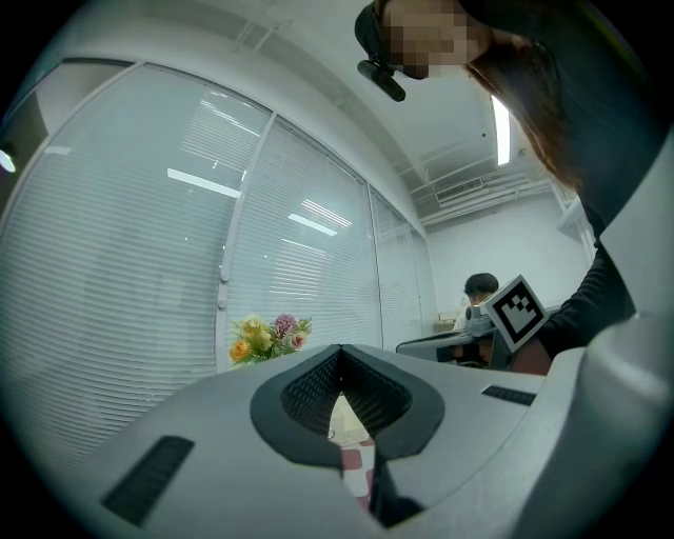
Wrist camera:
Is the distance from the camera to the spot at (264, 306) smaller than the distance from the camera to the spot at (401, 227)? Yes.
Report the point-to-point distance between the spot at (200, 271) and the spot at (401, 227). (Unit: metres) Number only. 2.20
Which is at less depth: the spot at (425, 322) or the spot at (343, 283)? spot at (343, 283)
Say the depth of the spot at (428, 292). (Unit: metres) Number only. 2.48
What's the straight distance from the spot at (428, 292) over to the spot at (459, 240) in metres? Number only. 1.45
In this photo, does the spot at (459, 240) lie less than 5.6 metres from the point the shot was taken from? Yes.
Depth reading at the spot at (200, 271) in metres? Number only. 0.46
